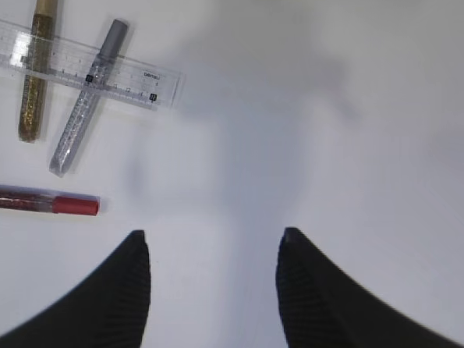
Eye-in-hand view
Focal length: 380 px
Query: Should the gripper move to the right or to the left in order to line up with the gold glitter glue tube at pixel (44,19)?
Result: left
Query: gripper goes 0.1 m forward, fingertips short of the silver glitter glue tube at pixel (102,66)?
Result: yes
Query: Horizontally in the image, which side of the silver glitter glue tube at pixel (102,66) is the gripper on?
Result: right
